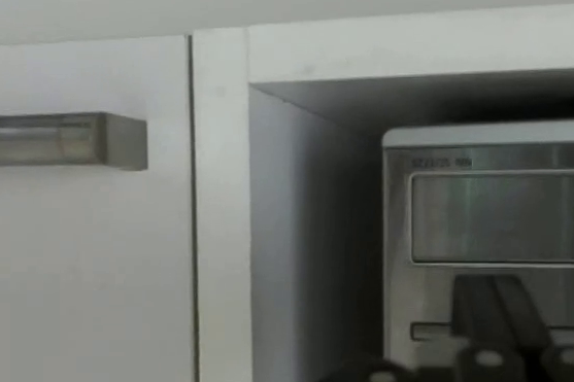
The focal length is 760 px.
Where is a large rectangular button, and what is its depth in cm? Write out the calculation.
Position in the image: (520, 219)
Edge pixels: (521, 171), (521, 264)
Span in the image = 264 - 171 = 93 px
Physical span: about 3.0 cm
Depth = focal length * physical span / span in the image = 760 * 3.0 / 93 = 24.5 cm
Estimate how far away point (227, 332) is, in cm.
25.0
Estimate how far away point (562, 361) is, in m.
0.126
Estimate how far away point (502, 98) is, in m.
0.261
